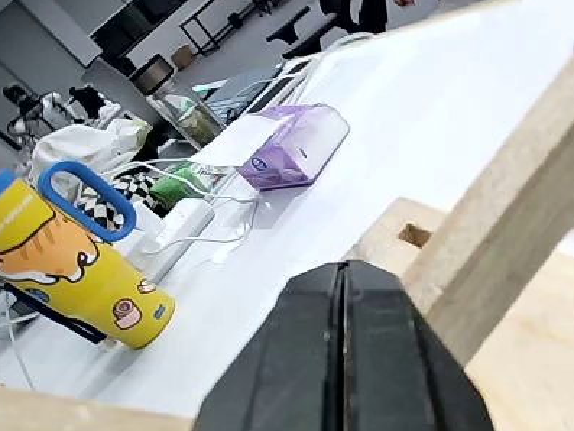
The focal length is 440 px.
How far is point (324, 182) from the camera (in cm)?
45.4
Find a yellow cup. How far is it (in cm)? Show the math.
Position in the image: (19, 236)
Endpoints: (38, 298), (85, 229)
Apparent size = sqrt((85 - 38)**2 + (298 - 229)**2) = 83 px
Physical size ~ 7.5 cm
Depth = focal length * physical size / apparent size = 440 * 7.5 / 83 = 39.8 cm
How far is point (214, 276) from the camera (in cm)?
45.2
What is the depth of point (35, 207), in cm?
39.8
